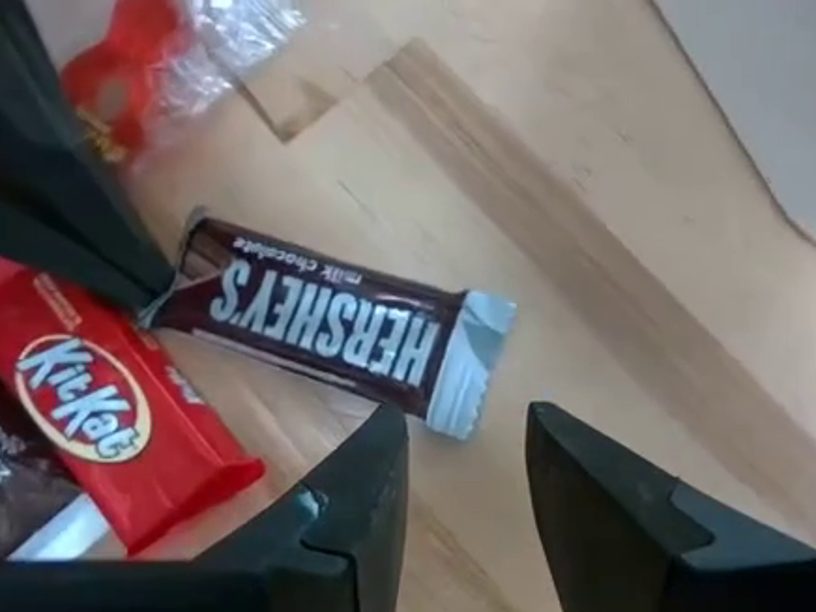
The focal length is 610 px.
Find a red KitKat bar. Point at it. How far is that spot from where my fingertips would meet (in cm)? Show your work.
Where the fingertips would meet: at (483, 438), depth ≈ 10.9 cm
Red KitKat bar: at (158, 461), depth ≈ 13.2 cm
Forward = object depth - fingertip depth = 13.2 - 10.9 = 2.3 cm
Right of the fingertips ≈ -6.8 cm
Down from the fingertips ≈ 0.9 cm
Straight-line distance = √(forward² + right² + down²) = √(2.3² + (-6.8)² + 0.9²) = 7.2 cm
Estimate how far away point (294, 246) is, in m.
0.143
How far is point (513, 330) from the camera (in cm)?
13.7
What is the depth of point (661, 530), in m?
0.063
